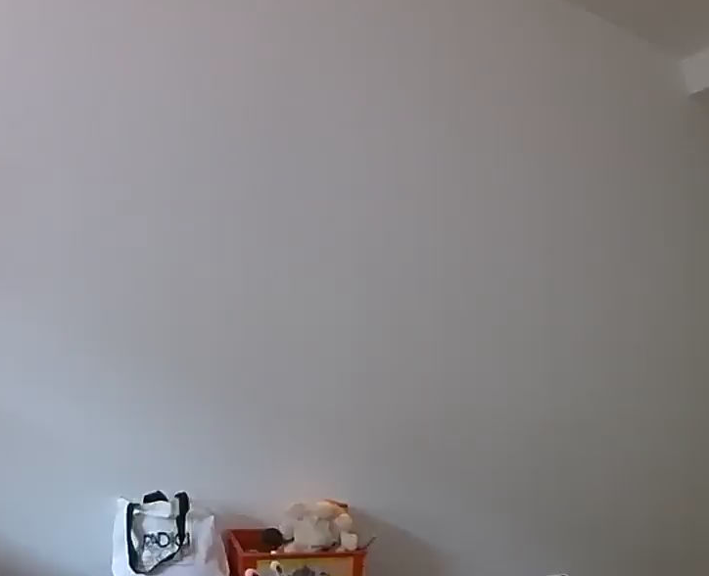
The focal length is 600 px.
the surface at (621, 103) distance from the surface at (111, 523) ... 2.6 meters.
depth reading for the surface at (94, 479) ... 1.5 meters.
far object the surface at (330, 287) vs the surface at (111, 523) ... The surface at (330, 287).
viewer distance to the surface at (81, 466) ... 1.5 meters.
distance from camera to the surface at (16, 463) ... 1.4 meters.
the surface at (621, 103) depth (from camera) ... 2.4 meters.
the surface at (30, 40) depth (from camera) ... 1.6 meters.
estimated 3D distance, the surface at (81, 466) to the surface at (16, 463) ... 0.2 meters.
